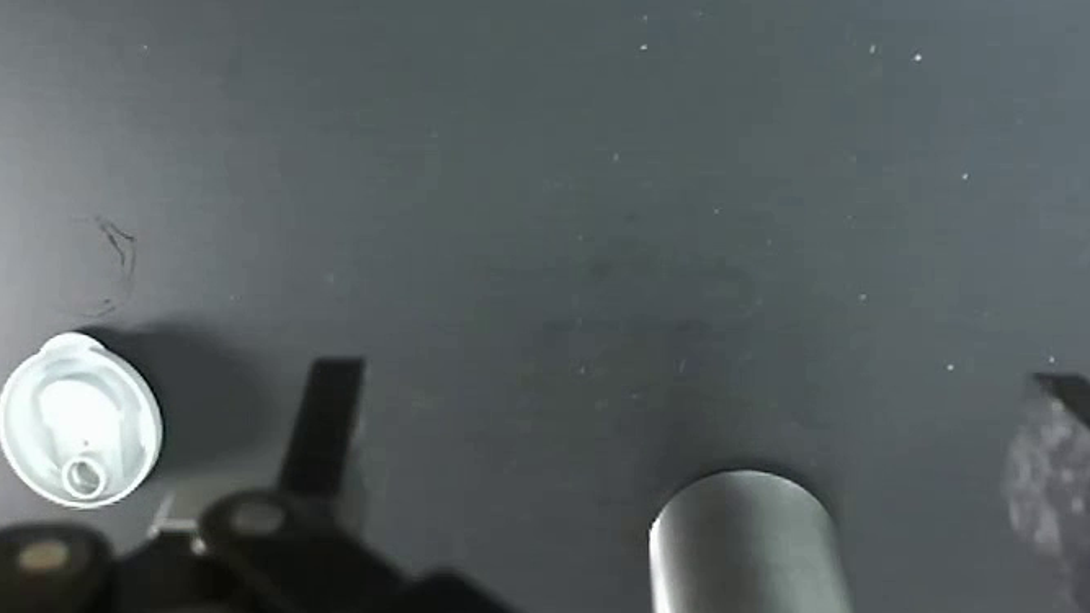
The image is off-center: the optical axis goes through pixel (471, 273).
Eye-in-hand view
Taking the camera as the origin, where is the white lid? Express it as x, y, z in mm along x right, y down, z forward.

(-205, 77, 626)

